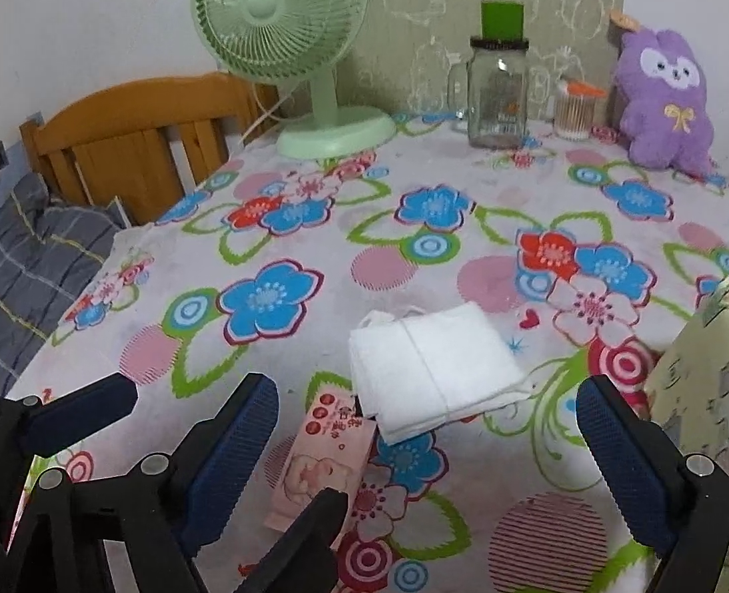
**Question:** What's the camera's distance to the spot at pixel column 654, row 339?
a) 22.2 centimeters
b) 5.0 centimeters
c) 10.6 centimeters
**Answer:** a

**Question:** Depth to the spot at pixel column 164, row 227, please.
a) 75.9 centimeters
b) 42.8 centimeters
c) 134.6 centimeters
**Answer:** b

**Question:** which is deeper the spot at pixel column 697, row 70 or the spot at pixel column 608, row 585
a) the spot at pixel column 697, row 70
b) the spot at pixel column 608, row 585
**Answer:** a

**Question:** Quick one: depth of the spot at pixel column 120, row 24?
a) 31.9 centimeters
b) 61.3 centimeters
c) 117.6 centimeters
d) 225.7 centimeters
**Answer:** b

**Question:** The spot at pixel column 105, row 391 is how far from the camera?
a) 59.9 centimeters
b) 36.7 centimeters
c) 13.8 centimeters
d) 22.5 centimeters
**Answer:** c

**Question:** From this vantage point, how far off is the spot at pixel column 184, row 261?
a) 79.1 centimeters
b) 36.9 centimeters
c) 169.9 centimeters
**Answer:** b

